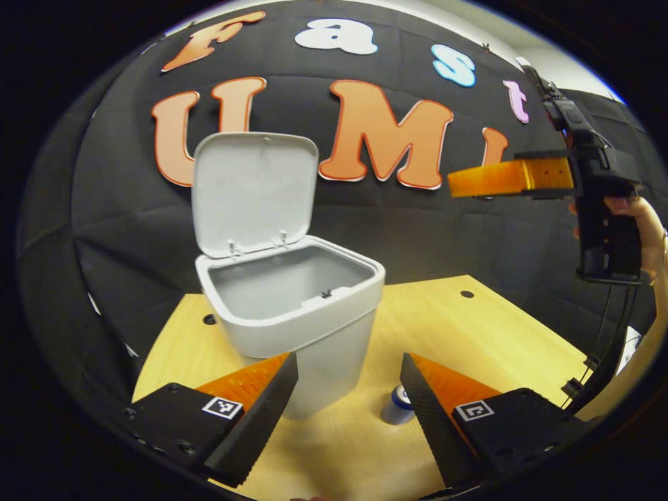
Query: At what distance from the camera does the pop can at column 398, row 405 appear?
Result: 0.252 m
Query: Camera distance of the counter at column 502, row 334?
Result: 0.487 m
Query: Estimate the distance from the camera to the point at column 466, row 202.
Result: 0.663 m
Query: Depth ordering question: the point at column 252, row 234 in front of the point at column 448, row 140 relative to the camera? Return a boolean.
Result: true
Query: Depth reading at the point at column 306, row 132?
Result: 0.469 m
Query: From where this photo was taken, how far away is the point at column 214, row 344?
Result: 0.481 m
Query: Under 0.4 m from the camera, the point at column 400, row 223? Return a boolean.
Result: false
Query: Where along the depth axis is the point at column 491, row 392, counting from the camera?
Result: 0.068 m
